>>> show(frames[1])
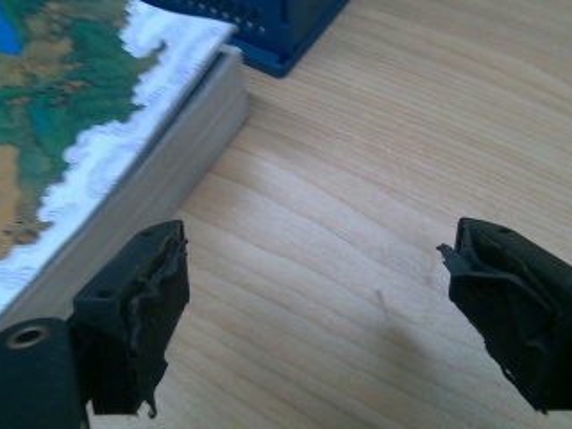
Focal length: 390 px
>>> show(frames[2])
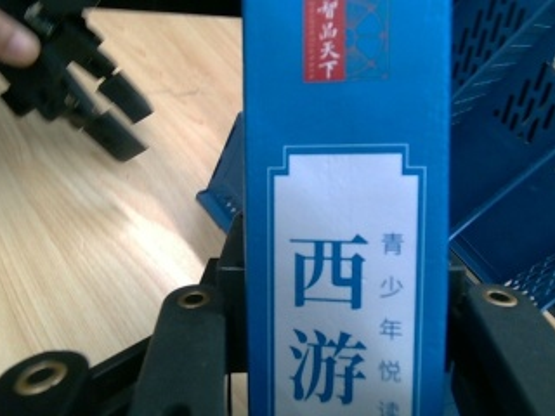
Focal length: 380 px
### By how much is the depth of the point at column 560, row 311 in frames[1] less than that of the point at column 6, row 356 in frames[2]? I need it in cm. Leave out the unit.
14.9

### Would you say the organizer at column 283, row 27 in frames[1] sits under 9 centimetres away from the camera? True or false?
false

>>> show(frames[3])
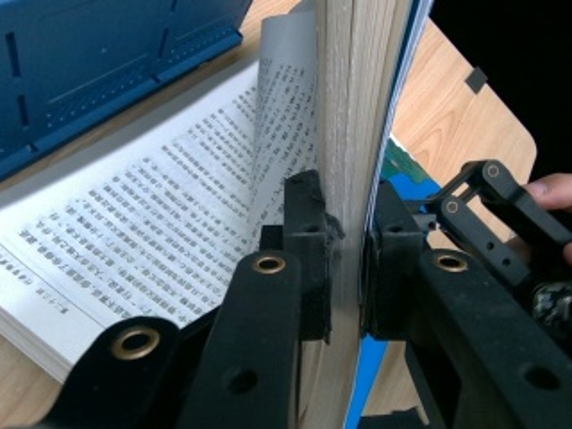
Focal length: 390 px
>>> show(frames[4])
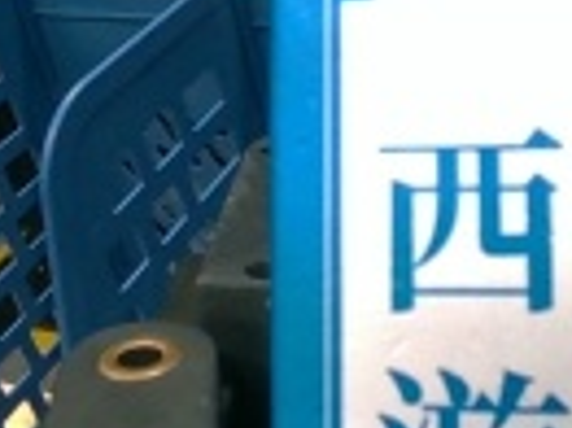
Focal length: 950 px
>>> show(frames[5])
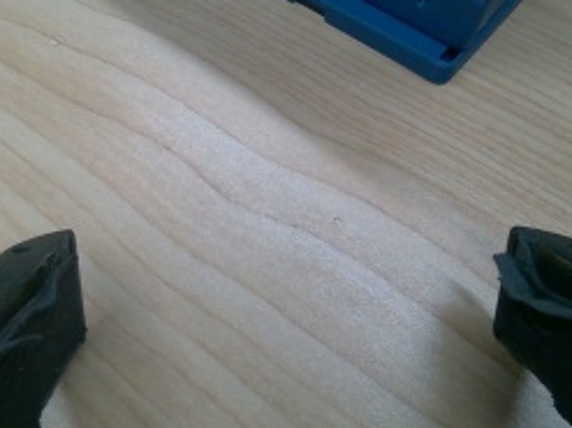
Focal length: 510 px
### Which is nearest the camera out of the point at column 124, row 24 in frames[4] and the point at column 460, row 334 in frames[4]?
point at column 460, row 334 in frames[4]

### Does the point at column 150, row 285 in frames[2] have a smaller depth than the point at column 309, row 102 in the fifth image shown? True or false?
false

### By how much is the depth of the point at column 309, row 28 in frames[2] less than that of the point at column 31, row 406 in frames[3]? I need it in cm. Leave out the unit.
10.5

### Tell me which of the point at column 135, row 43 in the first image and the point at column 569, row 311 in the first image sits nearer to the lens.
point at column 569, row 311 in the first image

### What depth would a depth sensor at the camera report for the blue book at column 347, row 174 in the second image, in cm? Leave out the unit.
6.3

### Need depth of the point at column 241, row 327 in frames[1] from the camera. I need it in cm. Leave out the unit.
12.1

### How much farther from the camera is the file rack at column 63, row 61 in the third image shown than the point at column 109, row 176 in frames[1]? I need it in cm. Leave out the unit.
8.1

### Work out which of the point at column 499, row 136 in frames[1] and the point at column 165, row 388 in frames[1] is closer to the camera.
point at column 165, row 388 in frames[1]

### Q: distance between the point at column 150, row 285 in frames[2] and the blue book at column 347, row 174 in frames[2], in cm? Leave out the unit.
24.1

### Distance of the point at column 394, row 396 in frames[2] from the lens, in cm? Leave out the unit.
6.5

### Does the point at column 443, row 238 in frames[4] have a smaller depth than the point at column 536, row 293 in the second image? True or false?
true

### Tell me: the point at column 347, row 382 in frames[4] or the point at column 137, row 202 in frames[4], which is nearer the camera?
point at column 347, row 382 in frames[4]

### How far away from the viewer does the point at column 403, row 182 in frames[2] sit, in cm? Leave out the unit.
6.2

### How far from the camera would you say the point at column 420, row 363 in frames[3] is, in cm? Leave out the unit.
7.6

